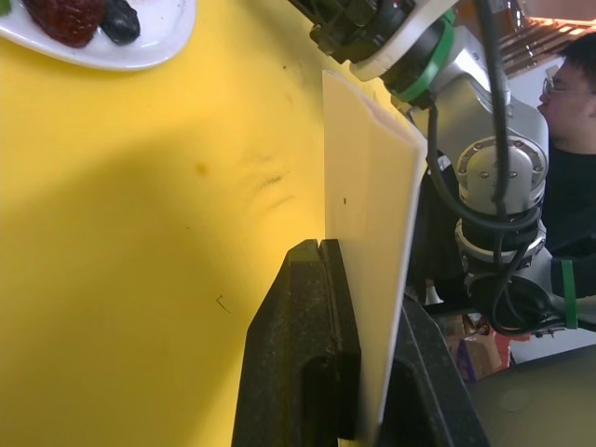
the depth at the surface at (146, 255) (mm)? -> 109 millimetres.
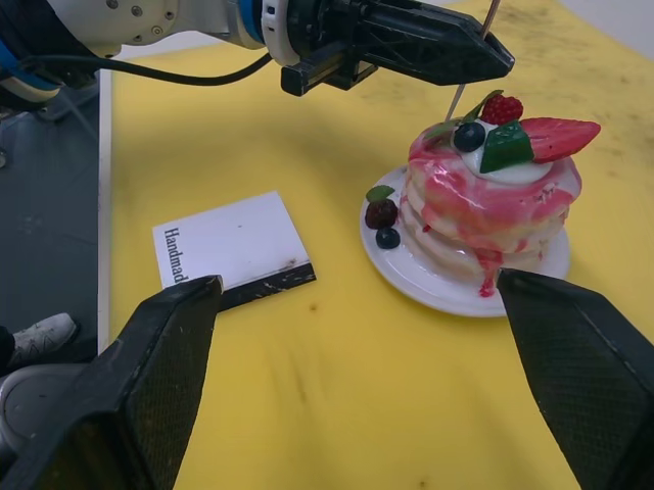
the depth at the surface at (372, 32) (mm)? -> 199 millimetres.
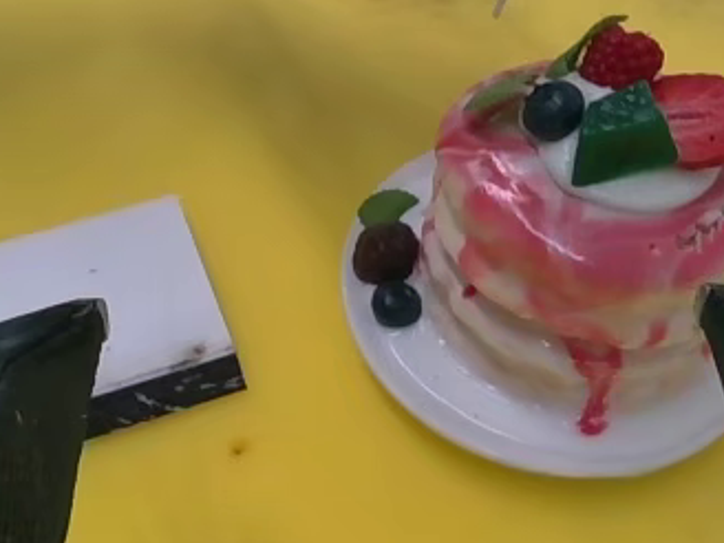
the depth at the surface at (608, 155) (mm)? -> 197 millimetres.
